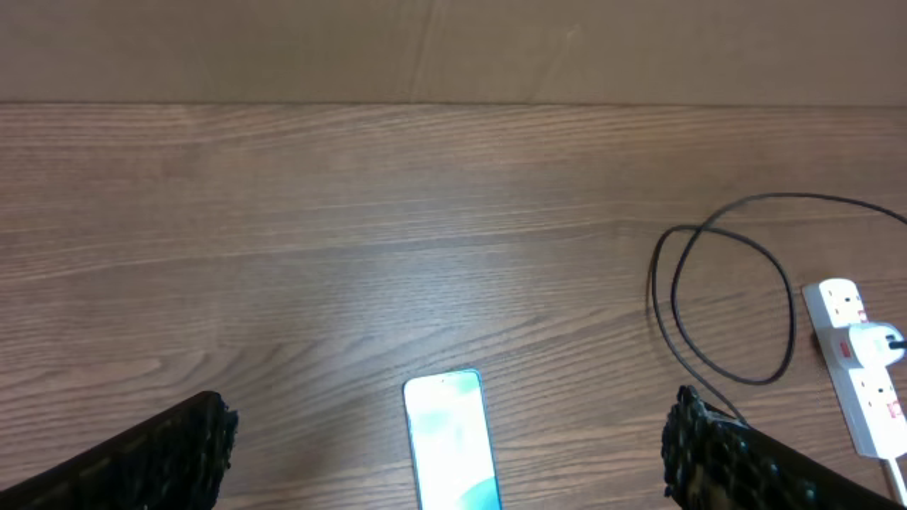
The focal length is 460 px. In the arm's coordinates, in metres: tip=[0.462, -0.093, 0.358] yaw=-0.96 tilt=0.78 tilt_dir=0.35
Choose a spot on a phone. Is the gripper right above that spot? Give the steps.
Phone: pixel (442, 397)
Spot straight below the gripper: (358, 397)
Offset right in the image ~ 0.079 m
Offset up in the image ~ 0.001 m
Image right, in the arm's axes = (cos(yaw), sin(yaw)) = (cos(-0.96), sin(-0.96)) = (0.574, -0.819)
Image up, in the arm's axes = (-sin(yaw), cos(yaw)) = (0.819, 0.574)
Move = offset right * image right + offset up * image up = 0.079 * (0.574, -0.819) + 0.001 * (0.819, 0.574) = (0.046, -0.064) m
Goal = tip + move = (0.462, -0.093) + (0.046, -0.064) = (0.508, -0.157) m
Distance to move = sqrt(0.046**2 + (-0.064)**2) = 0.079 m
Lined up (within 0.02 m)? 0.079 >= 0.02, so no
